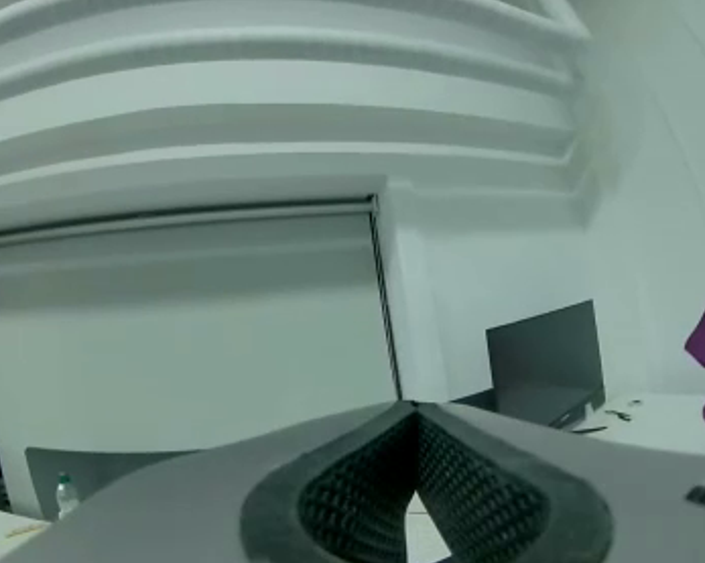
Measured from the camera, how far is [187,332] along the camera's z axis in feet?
3.51

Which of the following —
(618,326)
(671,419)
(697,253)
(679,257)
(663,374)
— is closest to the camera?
(671,419)

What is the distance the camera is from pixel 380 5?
58.4cm

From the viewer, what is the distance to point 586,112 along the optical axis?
3.649 ft

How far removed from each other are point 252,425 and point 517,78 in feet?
5.01

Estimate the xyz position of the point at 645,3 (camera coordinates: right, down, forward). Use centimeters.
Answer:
(127.2, -128.5, 65.5)

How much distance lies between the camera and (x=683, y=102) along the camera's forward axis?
66.0 cm

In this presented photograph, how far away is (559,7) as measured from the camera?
0.69 metres

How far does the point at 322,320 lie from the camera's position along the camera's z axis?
114.1 cm

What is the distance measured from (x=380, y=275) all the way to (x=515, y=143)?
888mm

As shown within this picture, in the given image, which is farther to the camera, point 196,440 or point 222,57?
point 196,440

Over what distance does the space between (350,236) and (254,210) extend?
1.244 feet

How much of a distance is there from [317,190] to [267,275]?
36.6 cm

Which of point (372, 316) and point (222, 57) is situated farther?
point (372, 316)

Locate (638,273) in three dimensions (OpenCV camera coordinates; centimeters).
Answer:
(124.0, -1.0, 98.3)

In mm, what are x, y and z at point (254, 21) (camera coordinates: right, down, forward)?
(-459, -1059, 1031)

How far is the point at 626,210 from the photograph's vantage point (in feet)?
3.29

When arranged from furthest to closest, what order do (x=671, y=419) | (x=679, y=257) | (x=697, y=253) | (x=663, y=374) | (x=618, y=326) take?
(x=618, y=326) > (x=663, y=374) > (x=679, y=257) > (x=697, y=253) > (x=671, y=419)

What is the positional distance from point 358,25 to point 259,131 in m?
0.68

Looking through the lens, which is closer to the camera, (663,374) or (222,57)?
(222,57)

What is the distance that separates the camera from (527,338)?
2.549 ft

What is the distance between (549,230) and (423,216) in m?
0.62

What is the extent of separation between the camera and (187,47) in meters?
0.65
